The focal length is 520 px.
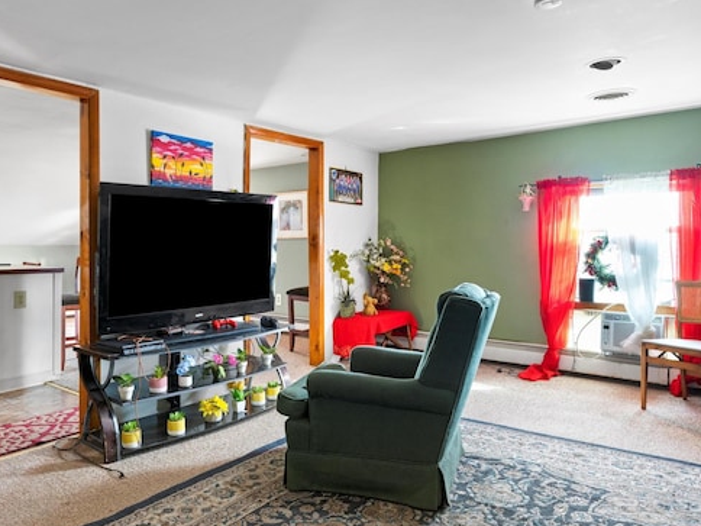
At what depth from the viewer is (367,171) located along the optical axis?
19.9 feet

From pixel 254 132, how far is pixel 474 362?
2.97 m

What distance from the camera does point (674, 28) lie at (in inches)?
110

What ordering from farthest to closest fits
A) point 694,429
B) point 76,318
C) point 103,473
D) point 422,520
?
1. point 76,318
2. point 694,429
3. point 103,473
4. point 422,520

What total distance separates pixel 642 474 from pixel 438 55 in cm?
256

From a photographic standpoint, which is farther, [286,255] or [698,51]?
[286,255]

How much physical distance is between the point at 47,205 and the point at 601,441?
262 inches

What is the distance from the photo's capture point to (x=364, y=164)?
5.99m

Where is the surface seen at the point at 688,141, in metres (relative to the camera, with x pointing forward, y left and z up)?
(4.53, -2.81, 1.02)

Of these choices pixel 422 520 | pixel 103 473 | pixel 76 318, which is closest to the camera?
pixel 422 520

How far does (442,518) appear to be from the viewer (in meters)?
2.37

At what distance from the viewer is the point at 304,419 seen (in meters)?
2.58

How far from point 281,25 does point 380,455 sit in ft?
7.03

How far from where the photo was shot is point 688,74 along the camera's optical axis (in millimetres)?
3582

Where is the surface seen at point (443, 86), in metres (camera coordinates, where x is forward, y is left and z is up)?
(3.64, -0.65, 1.24)

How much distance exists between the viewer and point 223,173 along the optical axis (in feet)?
13.7

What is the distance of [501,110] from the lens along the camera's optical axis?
14.4ft

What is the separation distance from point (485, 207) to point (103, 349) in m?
3.98

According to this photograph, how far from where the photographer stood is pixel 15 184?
228 inches

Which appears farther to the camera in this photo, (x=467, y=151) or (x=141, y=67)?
(x=467, y=151)

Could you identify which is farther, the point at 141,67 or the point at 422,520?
the point at 141,67

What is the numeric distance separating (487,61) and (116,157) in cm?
249

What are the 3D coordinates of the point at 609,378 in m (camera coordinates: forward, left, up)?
(4.95, -2.34, -1.05)
